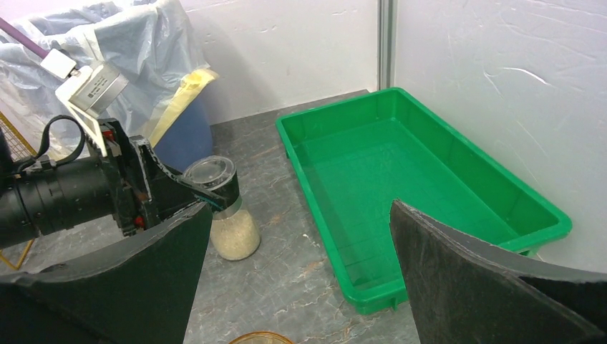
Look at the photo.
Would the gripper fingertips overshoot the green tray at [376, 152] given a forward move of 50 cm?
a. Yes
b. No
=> a
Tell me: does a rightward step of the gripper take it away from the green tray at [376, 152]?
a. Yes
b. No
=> b
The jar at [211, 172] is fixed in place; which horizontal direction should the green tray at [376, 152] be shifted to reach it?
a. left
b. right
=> a
